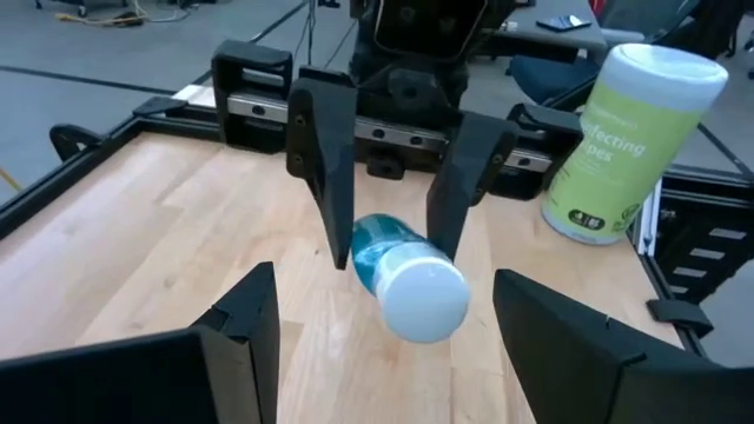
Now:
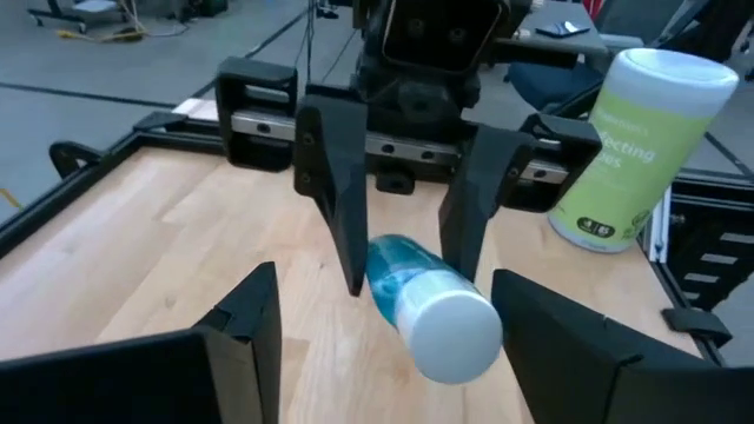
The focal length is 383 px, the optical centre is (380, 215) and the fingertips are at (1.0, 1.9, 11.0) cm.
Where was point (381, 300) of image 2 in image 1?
[361, 269]
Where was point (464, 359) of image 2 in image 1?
[433, 323]
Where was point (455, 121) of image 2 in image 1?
[443, 108]
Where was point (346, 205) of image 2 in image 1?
[335, 185]
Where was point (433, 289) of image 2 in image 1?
[409, 255]
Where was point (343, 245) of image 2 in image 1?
[329, 223]
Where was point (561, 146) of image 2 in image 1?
[545, 135]
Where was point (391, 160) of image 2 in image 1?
[382, 145]
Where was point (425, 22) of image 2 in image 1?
[416, 11]
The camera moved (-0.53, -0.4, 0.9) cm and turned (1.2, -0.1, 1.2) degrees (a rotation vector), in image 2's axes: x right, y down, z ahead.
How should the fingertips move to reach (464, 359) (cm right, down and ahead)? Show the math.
In image 1: (433, 323)
Lens distortion: small
Corrected for the turn = (433, 323) rotated by (-1.2, 0.1, -1.2) degrees = (436, 331)
Disparity in x = 436 - 464 = -28 px
Pixels from centre = 436 - 380 = 56 px
Depth = (focal length * move right - pixels from centre * move ahead) / disparity = (383 * (-0.53) - 56 * 0.9) / (-28) = (-202.99 - 50.4) / (-28) = -253.39 / (-28) = 9.0 cm
Right of the camera = (x - centre x) * depth / focal length = (464 - 380) * 9.0 / 383 = 2.0 cm
Down from the camera = (y - centre y) * depth / focal length = (359 - 215) * 9.0 / 383 = 3.4 cm
Offset = (right, down, depth) - fingertips = (2.0, 3.4, 9.0) - (1.0, 1.9, 11.0) = (1.0, 1.5, -2.0) cm
If I closed now, would that point be between the fingertips? yes
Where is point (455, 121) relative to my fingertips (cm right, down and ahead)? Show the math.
In image 1: (443, 108)
Lens distortion: small
Corrected for the turn = (443, 108) rotated by (-1.2, 0.1, -1.2) degrees = (441, 115)
Disparity in x = 441 - 455 = -14 px
Pixels from centre = 441 - 380 = 61 px
Depth = (focal length * move right - pixels from centre * move ahead) / disparity = (383 * (-0.53) - 61 * 0.9) / (-14) = (-202.99 - 54.9) / (-14) = -257.89 / (-14) = 18.4 cm
Right of the camera = (x - centre x) * depth / focal length = (455 - 380) * 18.4 / 383 = 3.6 cm
Down from the camera = (y - centre y) * depth / focal length = (121 - 215) * 18.4 / 383 = -4.5 cm
Offset = (right, down, depth) - fingertips = (3.6, -4.5, 18.4) - (1.0, 1.9, 11.0) = (2.6, -6.4, 7.4) cm
If I closed now, would that point be between the fingertips? no
